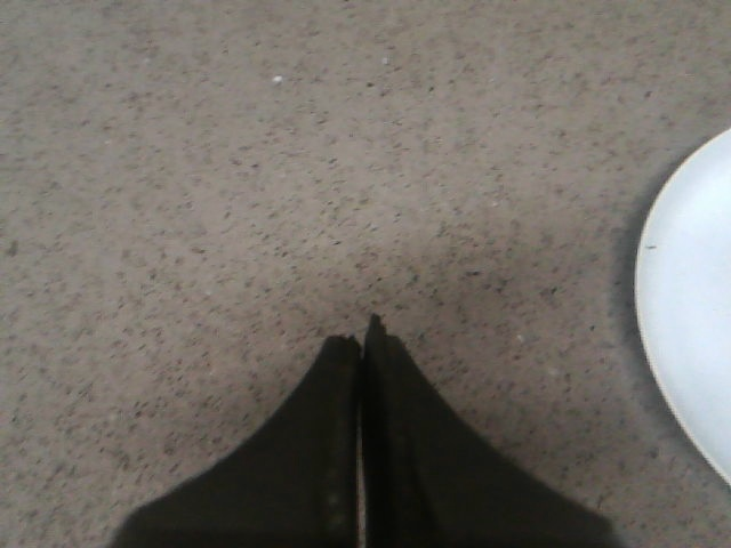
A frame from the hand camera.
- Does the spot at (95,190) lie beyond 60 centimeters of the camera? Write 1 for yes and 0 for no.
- 0
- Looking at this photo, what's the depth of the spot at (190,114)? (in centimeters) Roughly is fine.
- Approximately 29 centimeters.
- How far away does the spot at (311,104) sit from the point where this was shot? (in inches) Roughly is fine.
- Approximately 11 inches.
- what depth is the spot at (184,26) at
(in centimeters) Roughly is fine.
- Approximately 31 centimeters.
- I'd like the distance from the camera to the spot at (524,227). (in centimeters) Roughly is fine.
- Approximately 25 centimeters.
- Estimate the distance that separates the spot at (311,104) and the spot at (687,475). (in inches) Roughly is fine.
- Approximately 9 inches.
